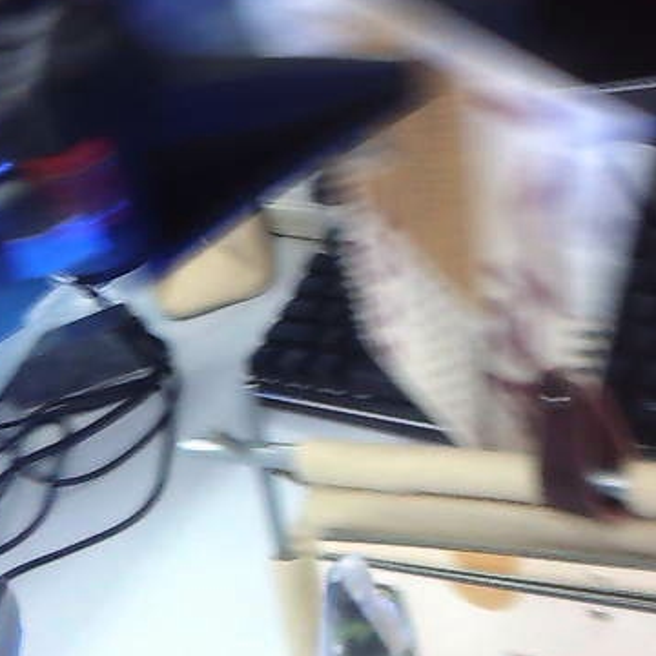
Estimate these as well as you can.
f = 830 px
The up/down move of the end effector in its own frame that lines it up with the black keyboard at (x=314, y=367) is 0.206 m down.
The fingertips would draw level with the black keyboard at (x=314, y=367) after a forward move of 0.300 m.
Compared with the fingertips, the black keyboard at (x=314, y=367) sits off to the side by 0.041 m right.
